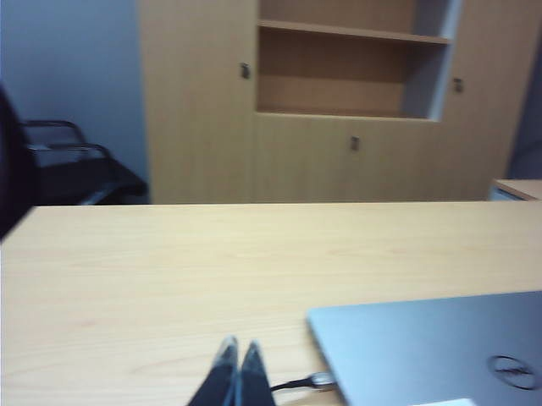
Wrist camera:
**Question:** How far into the scene is the point at (146,40), counting from the camera? Roughly is fine.
**Answer:** 165 cm

**Question:** Camera-to-point at (301,352) range? Roughly is fine.
**Answer:** 38 cm

**Question:** Now determine: the point at (65,351) or the point at (173,61), which is farther from the camera?
**Answer:** The point at (173,61)

**Question:** Of the point at (515,108) and the point at (29,167), which sits deeper in the scene?
**Answer:** The point at (515,108)

